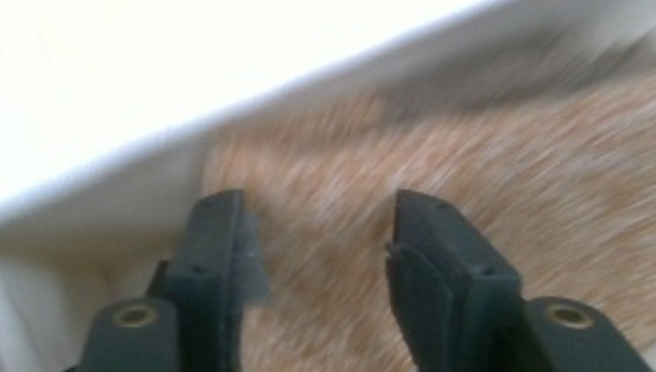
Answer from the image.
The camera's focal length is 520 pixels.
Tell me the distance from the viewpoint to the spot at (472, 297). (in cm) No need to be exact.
7
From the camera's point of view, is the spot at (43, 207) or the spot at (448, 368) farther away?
spot at (43, 207)
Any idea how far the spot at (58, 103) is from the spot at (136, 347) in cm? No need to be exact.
18
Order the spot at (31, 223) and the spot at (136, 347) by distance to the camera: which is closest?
spot at (136, 347)
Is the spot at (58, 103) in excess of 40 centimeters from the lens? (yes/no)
No
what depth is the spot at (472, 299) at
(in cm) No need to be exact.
7
